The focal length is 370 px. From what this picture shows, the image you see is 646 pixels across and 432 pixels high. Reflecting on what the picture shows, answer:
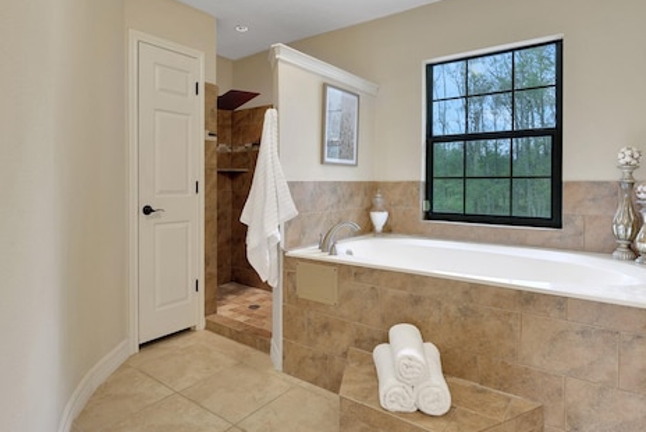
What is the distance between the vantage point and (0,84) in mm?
766

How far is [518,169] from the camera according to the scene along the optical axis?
275 cm

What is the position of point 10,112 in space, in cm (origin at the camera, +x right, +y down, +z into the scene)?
(-72, -24, 83)

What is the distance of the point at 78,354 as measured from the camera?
6.51ft

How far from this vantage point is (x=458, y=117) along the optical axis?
117 inches

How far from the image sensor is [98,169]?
2.15 m

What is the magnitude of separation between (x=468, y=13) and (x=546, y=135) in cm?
109

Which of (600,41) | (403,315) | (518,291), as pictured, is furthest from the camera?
(600,41)

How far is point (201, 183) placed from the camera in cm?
294

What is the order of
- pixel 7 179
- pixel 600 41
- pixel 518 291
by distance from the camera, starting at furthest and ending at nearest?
pixel 600 41 → pixel 518 291 → pixel 7 179

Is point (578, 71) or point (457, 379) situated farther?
point (578, 71)

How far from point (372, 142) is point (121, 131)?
1.99 metres

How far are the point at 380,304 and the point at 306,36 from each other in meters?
2.69

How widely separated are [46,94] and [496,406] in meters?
2.07

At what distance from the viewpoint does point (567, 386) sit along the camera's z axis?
1573 millimetres

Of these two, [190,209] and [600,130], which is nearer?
[600,130]

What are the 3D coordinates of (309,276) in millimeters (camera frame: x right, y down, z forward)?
(-84, 359, 2282)

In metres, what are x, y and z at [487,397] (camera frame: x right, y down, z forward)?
(0.70, 0.77, 1.66)

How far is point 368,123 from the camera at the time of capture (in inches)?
127

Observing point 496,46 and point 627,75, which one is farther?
point 496,46

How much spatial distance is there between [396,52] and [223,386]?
282 cm

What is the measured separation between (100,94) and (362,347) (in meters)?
2.12

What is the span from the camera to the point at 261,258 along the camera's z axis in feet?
7.69
